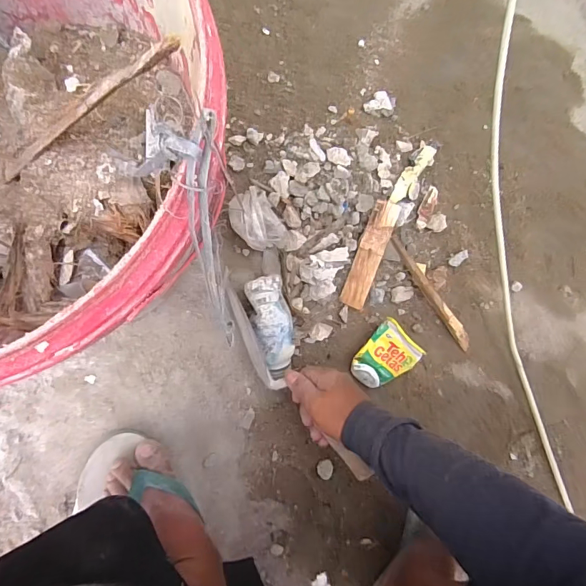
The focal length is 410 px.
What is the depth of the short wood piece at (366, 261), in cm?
56.7
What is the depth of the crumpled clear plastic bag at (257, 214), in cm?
54.1
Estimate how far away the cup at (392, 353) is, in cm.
57.5
